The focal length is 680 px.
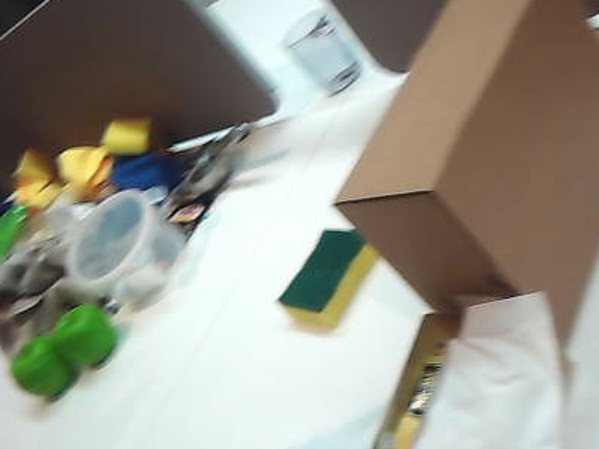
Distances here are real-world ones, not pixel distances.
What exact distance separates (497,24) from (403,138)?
0.355 ft

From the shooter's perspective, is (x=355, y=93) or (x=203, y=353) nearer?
(x=203, y=353)

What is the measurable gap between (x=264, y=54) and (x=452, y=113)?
3.245ft

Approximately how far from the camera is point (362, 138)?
2.916 ft

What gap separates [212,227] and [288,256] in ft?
0.73

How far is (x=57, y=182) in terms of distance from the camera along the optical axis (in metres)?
1.51

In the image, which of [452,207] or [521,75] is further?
[521,75]

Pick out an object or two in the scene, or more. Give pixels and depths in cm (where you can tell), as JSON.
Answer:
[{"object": "gold tissue pack", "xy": [406, 439], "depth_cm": 43.8}, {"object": "brown cardboard box", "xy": [503, 134], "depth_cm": 44.9}, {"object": "clear glass cup", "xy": [323, 48]}]

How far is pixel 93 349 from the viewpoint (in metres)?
0.92

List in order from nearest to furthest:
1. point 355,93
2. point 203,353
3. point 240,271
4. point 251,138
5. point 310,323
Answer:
point 310,323 < point 203,353 < point 240,271 < point 355,93 < point 251,138

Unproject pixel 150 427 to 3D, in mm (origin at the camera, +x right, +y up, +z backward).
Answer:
(-166, -226, -752)

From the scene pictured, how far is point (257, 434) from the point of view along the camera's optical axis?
24.81 inches

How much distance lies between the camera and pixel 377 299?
25.72 inches

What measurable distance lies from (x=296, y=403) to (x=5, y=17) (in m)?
4.21

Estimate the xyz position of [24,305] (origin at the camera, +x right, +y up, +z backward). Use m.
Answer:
(-0.411, -0.121, -1.013)

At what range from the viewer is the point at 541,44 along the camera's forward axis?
48.3 cm

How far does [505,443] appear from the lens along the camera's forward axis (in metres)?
0.40

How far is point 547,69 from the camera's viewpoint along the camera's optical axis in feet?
1.59
